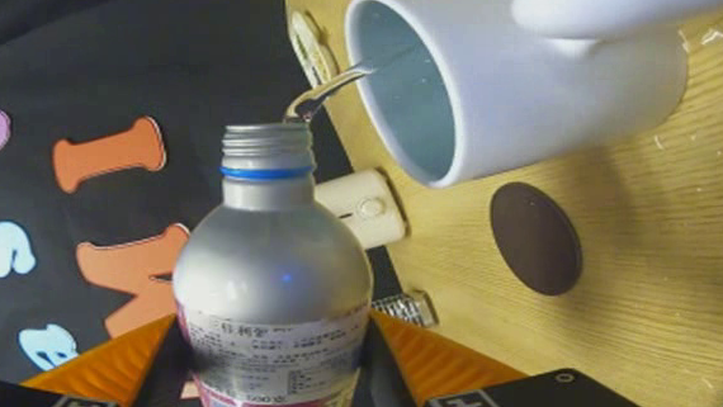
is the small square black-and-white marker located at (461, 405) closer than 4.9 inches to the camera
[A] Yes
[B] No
[A]

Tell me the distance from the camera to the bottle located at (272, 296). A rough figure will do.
4 inches.

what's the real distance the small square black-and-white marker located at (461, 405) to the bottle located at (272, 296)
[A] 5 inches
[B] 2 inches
[B]

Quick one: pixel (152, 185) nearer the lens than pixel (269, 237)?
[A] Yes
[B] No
[B]

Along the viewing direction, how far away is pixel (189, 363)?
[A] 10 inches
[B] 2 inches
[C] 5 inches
[C]

